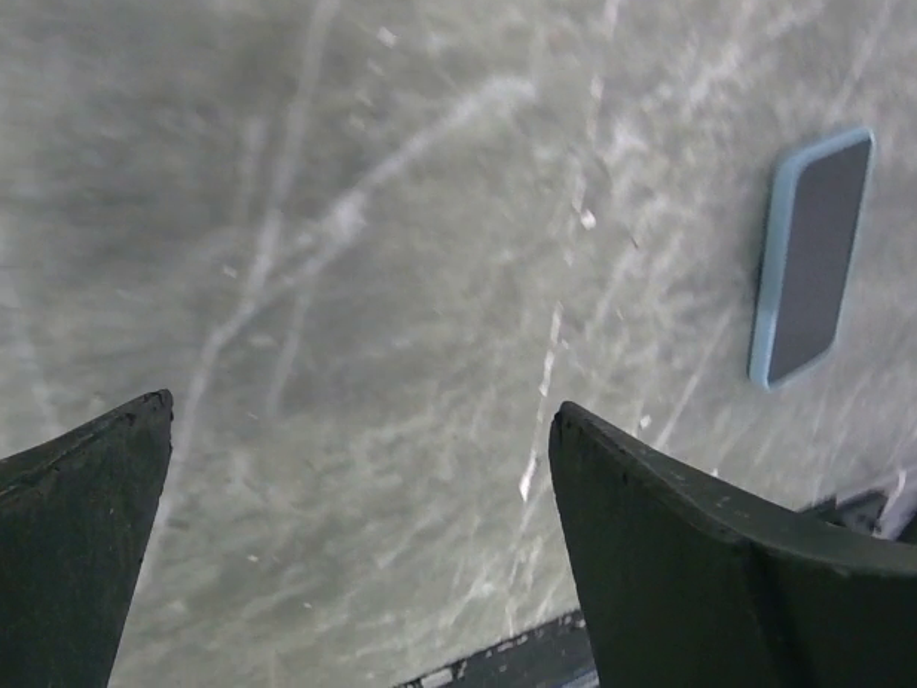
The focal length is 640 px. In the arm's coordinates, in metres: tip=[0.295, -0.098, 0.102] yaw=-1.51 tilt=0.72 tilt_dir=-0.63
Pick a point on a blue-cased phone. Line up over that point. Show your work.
Blue-cased phone: pixel (813, 256)
Where the gripper would land: (241, 304)
Offset right in the image ≈ 0.333 m
Offset up in the image ≈ -0.013 m (measured in the arm's xy plane; from this camera angle, the point appears above the landing spot)
Image right, in the arm's axes = (cos(yaw), sin(yaw)) = (cos(-1.51), sin(-1.51)) = (0.061, -0.998)
Image up, in the arm's axes = (-sin(yaw), cos(yaw)) = (0.998, 0.061)
Move = offset right * image right + offset up * image up = 0.333 * (0.061, -0.998) + (-0.013) * (0.998, 0.061) = (0.007, -0.333) m
Target = tip + move = (0.295, -0.098) + (0.007, -0.333) = (0.302, -0.431) m
Distance to move = sqrt(0.007^2 + (-0.333)^2) = 0.333 m
Lined up before moving (within 0.02 m)? 0.333 >= 0.02, so no
